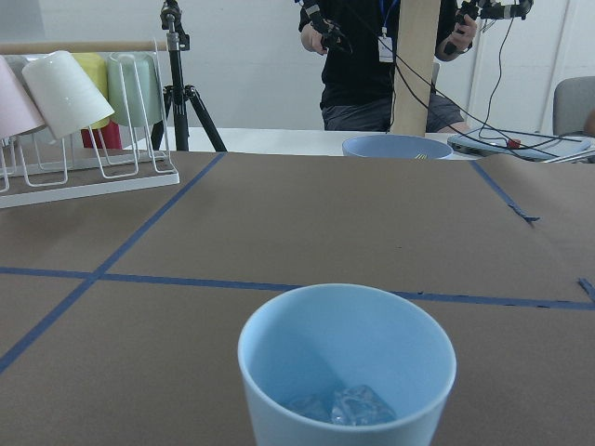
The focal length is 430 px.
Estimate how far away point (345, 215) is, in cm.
48.1
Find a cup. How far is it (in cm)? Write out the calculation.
Location: (69, 101)
Edges: (37, 106), (89, 78)
Span in the image = √((89 - 37)² + (106 - 78)²) = 59 px
True span ≈ 6.4 cm
Distance from the camera = focal length × true span / span in the image = 430 × 6.4 / 59 = 46.6 cm
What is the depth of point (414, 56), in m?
1.172
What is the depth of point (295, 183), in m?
0.580
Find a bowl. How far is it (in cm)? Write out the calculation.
Location: (370, 146)
Edges: (342, 144), (451, 148)
Span in the image = √((451 - 342)² + (148 - 144)²) = 109 px
True span ≈ 19.6 cm
Distance from the camera = focal length × true span / span in the image = 430 × 19.6 / 109 = 77.3 cm
